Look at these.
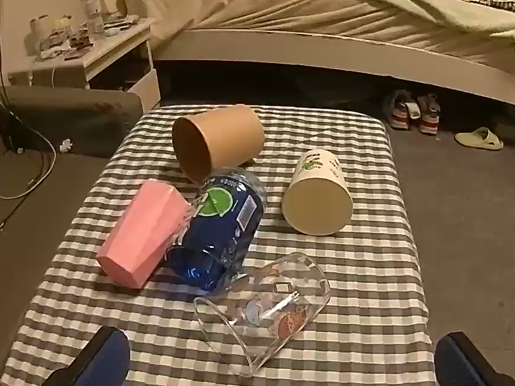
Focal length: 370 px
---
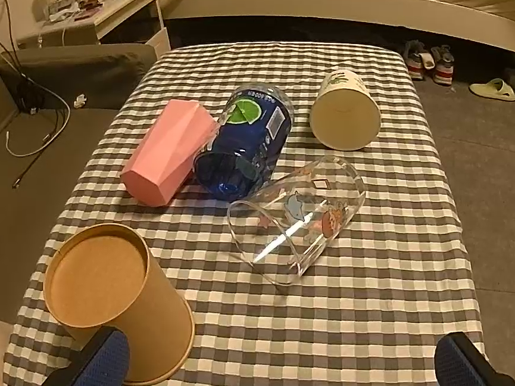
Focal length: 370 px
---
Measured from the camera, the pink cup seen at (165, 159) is 31.2 cm away.
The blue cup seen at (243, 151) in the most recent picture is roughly 5.9 cm across.
